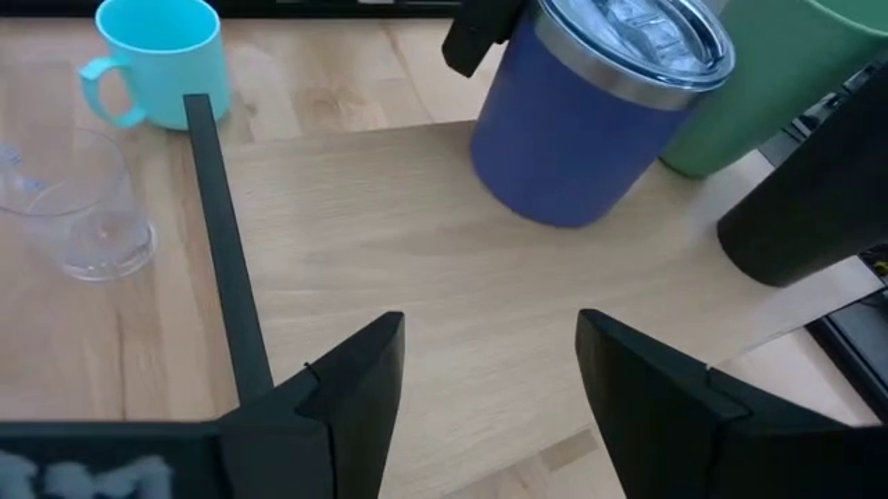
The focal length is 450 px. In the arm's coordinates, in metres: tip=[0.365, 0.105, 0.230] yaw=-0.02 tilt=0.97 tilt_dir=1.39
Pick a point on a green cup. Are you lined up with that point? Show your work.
Green cup: pixel (806, 40)
Spot straight below the gripper: (417, 421)
Gap right in the picture ≈ 0.171 m
Gap up in the picture ≈ 0.165 m
Picture right, in the arm's axes = (cos(yaw), sin(yaw)) = (cos(-0.02), sin(-0.02)) = (1.000, -0.020)
Picture up, in the arm's axes = (-sin(yaw), cos(yaw)) = (0.020, 1.000)
Move = gap right * picture right + gap up * picture up = 0.171 * (1.000, -0.020) + 0.165 * (0.020, 1.000) = (0.174, 0.162) m
New position = tip + move = (0.365, 0.105) + (0.174, 0.162) = (0.539, 0.267) m
Length of the move = sqrt(0.174^2 + 0.162^2) = 0.238 m
Lined up (within 0.02 m)? 0.238 >= 0.02, so no
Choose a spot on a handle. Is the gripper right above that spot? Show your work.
Handle: pixel (100, 64)
Spot straight below the gripper: (417, 421)
Gap right in the picture ≈ -0.240 m
Gap up in the picture ≈ 0.257 m
Picture right, in the arm's axes = (cos(yaw), sin(yaw)) = (cos(-0.02), sin(-0.02)) = (1.000, -0.020)
Picture up, in the arm's axes = (-sin(yaw), cos(yaw)) = (0.020, 1.000)
Move = gap right * picture right + gap up * picture up = -0.240 * (1.000, -0.020) + 0.257 * (0.020, 1.000) = (-0.235, 0.262) m
New position = tip + move = (0.365, 0.105) + (-0.235, 0.262) = (0.130, 0.367) m
Length of the move = sqrt((-0.235)^2 + 0.262^2) = 0.352 m
Lined up (within 0.02 m)? 0.352 >= 0.02, so no
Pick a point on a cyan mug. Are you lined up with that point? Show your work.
Cyan mug: pixel (161, 33)
Spot straight below the gripper: (417, 421)
Gap right in the picture ≈ -0.224 m
Gap up in the picture ≈ 0.325 m
Picture right, in the arm's axes = (cos(yaw), sin(yaw)) = (cos(-0.02), sin(-0.02)) = (1.000, -0.020)
Picture up, in the arm's axes = (-sin(yaw), cos(yaw)) = (0.020, 1.000)
Move = gap right * picture right + gap up * picture up = -0.224 * (1.000, -0.020) + 0.325 * (0.020, 1.000) = (-0.217, 0.329) m
New position = tip + move = (0.365, 0.105) + (-0.217, 0.329) = (0.148, 0.434) m
Length of the move = sqrt((-0.217)^2 + 0.329^2) = 0.394 m
Lined up (within 0.02 m)? 0.394 >= 0.02, so no
